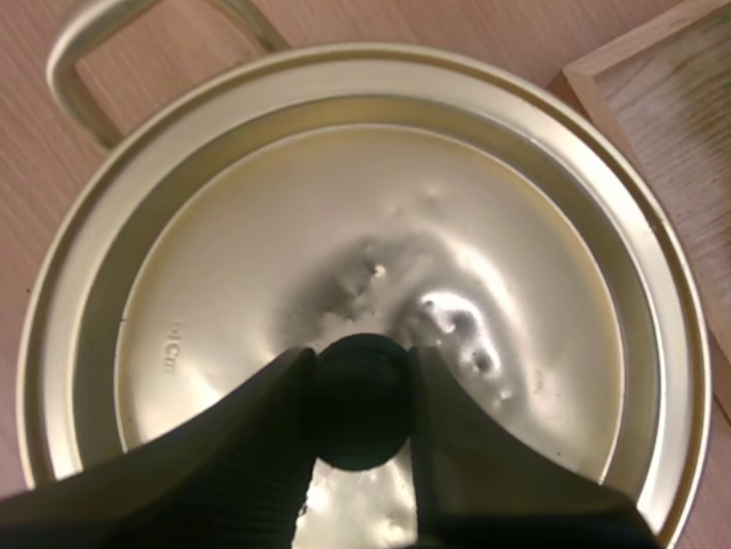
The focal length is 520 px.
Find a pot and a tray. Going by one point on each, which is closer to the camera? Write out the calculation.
Pot: pixel (398, 190), depth ≈ 14.2 cm
Tray: pixel (655, 89), depth ≈ 20.1 cm
Comparison: 14.2 < 20.1
Closer: pot
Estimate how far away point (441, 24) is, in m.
0.207
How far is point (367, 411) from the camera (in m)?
0.119
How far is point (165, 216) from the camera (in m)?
0.135
